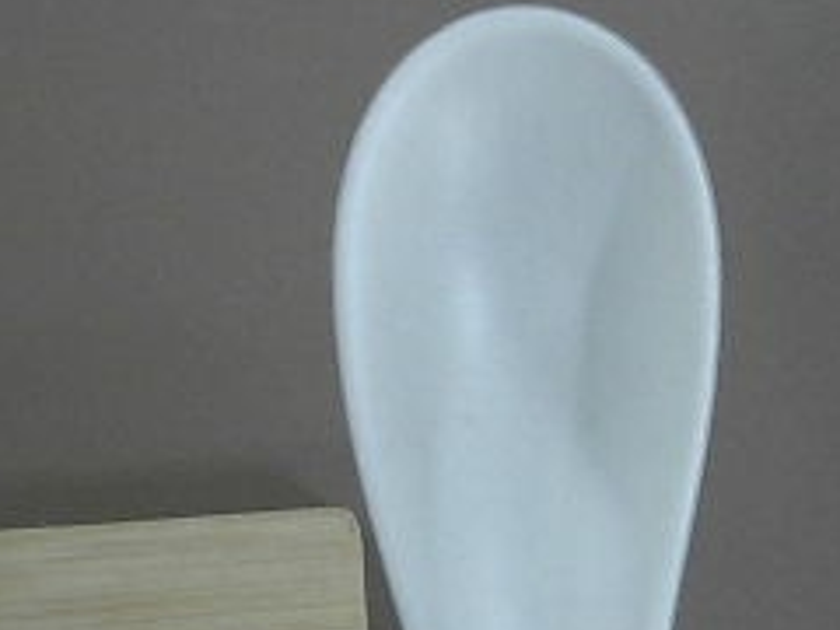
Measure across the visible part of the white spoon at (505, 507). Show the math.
Real size ≈ 3.3 cm
Opposite edges: (365, 507), (694, 507)
Size in the image = 694 − 365 = 329 px
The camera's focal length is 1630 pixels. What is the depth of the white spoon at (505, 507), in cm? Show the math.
Depth = focal length × real size / size in the image = 1630 × 3.3 / 329 = 16.3 cm
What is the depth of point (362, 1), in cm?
29.7
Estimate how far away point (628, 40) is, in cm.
30.7
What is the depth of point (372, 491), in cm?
15.9
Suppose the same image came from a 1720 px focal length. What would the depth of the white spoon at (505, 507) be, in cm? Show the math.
Depth = focal length × real size / size in the image = 1720 × 3.3 / 329 = 17.3 cm
